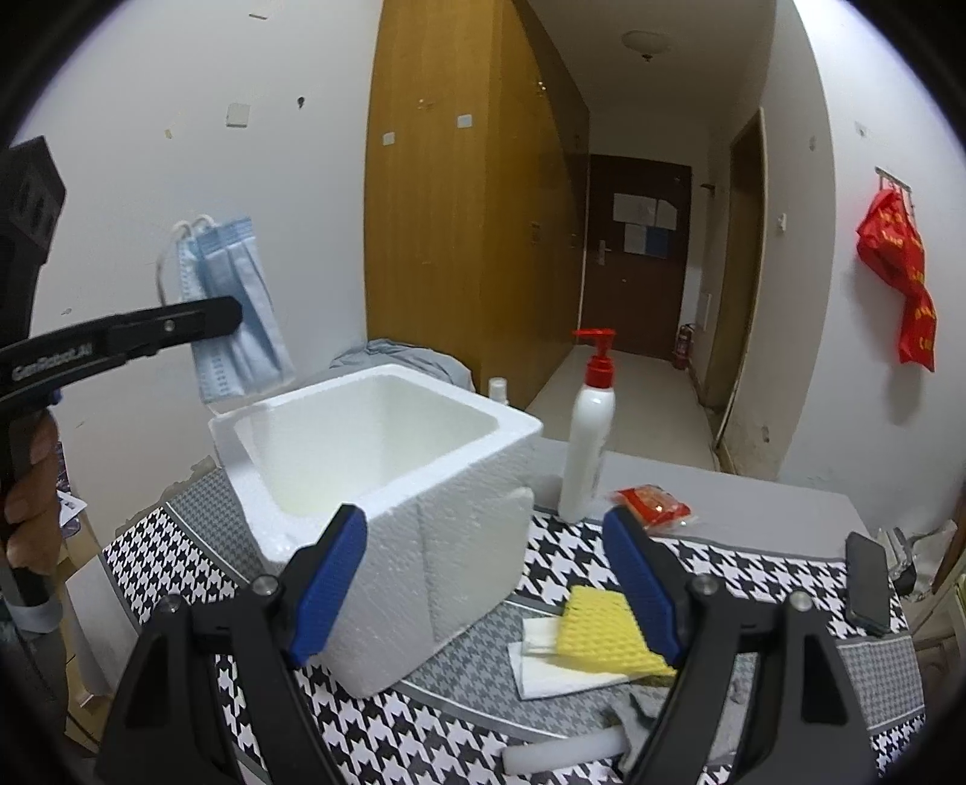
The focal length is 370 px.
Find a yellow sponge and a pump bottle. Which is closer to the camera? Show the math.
Yellow sponge: pixel (598, 628), depth ≈ 21.8 cm
Pump bottle: pixel (589, 429), depth ≈ 32.5 cm
Depths: 21.8 < 32.5
Closer: yellow sponge
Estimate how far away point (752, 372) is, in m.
1.492
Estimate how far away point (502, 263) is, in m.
1.498
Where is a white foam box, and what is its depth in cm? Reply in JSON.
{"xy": [393, 502], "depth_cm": 15.7}
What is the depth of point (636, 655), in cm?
20.0
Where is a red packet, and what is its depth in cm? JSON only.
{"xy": [655, 508], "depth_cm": 35.3}
